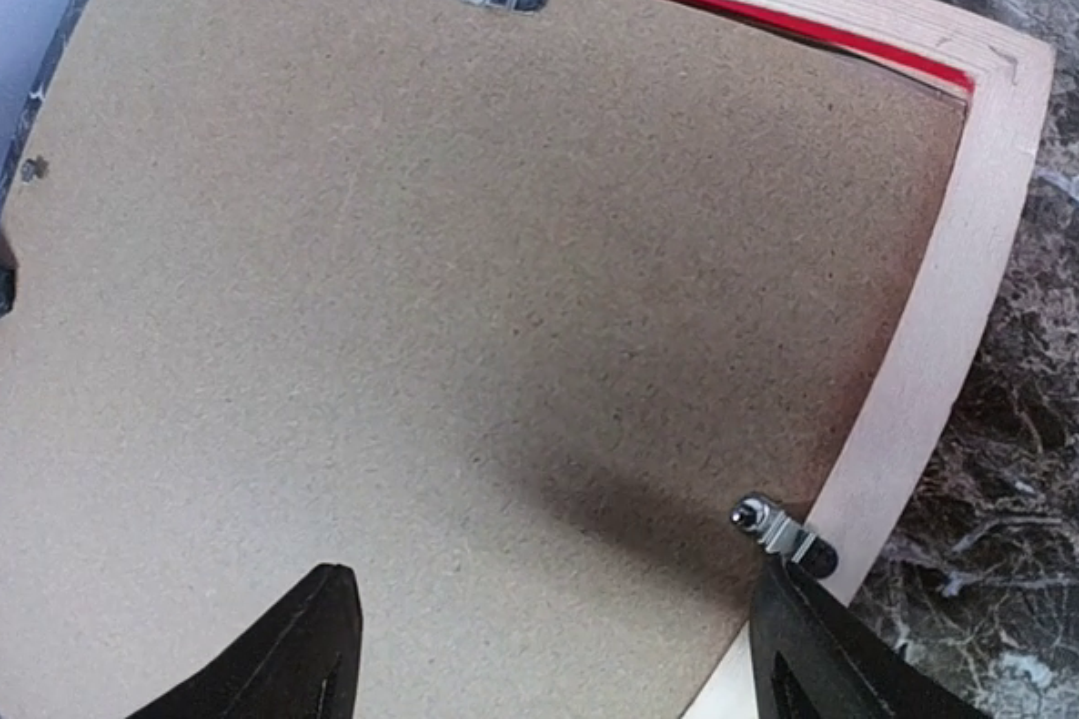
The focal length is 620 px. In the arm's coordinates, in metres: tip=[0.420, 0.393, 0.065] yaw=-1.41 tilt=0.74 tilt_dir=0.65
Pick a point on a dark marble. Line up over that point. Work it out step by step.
Dark marble: pixel (1008, 583)
Going straight down, the gripper lands at: (605, 565)
Error right in the picture ≈ 0.086 m
Error up in the picture ≈ -0.012 m
Picture right, in the arm's axes = (cos(yaw), sin(yaw)) = (cos(-1.41), sin(-1.41)) = (0.160, -0.987)
Picture up, in the arm's axes = (-sin(yaw), cos(yaw)) = (0.987, 0.160)
Move = error right * picture right + error up * picture up = 0.086 * (0.160, -0.987) + (-0.012) * (0.987, 0.160) = (0.002, -0.087) m
Goal = tip + move = (0.420, 0.393) + (0.002, -0.087) = (0.422, 0.306) m
Length of the move = sqrt(0.002^2 + (-0.087)^2) = 0.087 m
Lined up before the move (within 0.02 m)? 0.087 >= 0.02, so no
